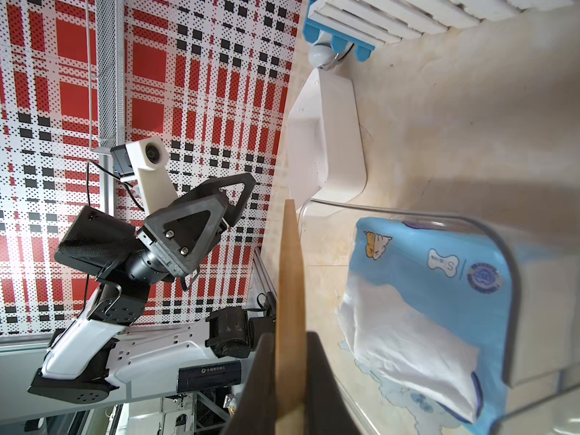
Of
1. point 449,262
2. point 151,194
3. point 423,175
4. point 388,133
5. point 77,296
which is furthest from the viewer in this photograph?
point 77,296

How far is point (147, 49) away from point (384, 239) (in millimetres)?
689

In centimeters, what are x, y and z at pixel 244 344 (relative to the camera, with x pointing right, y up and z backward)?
(-9.0, -23.5, -48.8)

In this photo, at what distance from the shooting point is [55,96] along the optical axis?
545 millimetres

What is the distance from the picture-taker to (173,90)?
2.028 feet

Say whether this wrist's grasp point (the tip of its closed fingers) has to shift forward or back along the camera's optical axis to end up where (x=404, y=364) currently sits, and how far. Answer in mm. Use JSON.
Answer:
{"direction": "forward", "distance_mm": 54}

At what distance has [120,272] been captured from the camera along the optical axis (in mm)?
316

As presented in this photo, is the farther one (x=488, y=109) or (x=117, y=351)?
(x=117, y=351)

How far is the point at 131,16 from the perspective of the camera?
1.780 ft

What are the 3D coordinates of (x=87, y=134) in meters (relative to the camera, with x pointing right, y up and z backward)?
(-0.498, 0.191, -0.588)

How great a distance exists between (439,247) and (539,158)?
0.097m

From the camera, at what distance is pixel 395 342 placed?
15.6cm

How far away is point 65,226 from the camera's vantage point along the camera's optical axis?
0.637 meters

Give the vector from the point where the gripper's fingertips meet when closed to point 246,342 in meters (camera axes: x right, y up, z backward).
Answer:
(-0.087, -0.183, -0.393)

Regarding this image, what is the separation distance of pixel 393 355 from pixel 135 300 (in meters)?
0.324

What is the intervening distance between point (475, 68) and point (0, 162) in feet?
2.941

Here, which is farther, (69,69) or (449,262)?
(69,69)

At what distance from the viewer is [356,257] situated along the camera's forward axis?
0.678ft

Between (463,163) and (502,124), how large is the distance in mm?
36

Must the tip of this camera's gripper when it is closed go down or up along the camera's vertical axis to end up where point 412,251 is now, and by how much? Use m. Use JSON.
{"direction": "up", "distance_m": 0.029}

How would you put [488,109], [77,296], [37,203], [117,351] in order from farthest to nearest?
[77,296]
[37,203]
[117,351]
[488,109]

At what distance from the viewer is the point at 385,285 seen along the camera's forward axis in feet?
0.579

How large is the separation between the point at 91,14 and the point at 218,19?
271 mm

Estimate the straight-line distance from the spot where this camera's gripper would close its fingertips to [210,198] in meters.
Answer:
0.175

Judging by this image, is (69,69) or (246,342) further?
(69,69)

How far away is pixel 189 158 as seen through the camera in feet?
2.245

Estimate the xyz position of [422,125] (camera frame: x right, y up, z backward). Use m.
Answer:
(0.135, 0.087, -0.249)
